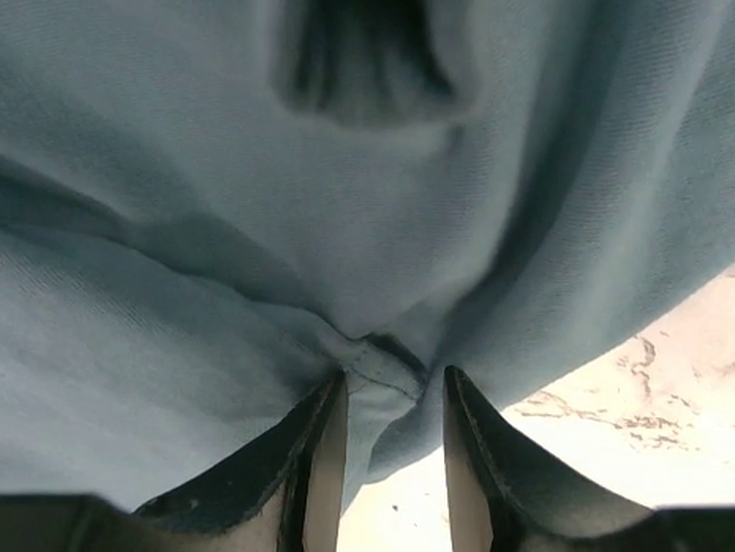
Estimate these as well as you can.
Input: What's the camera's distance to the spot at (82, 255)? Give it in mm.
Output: Roughly 135 millimetres
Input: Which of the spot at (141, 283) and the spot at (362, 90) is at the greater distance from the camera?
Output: The spot at (141, 283)
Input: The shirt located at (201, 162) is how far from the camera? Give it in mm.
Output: Roughly 129 millimetres
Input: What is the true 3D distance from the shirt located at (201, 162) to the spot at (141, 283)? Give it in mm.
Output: Roughly 31 millimetres
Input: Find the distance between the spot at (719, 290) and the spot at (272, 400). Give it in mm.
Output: Roughly 107 millimetres
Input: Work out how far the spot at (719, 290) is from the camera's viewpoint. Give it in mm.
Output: Roughly 135 millimetres
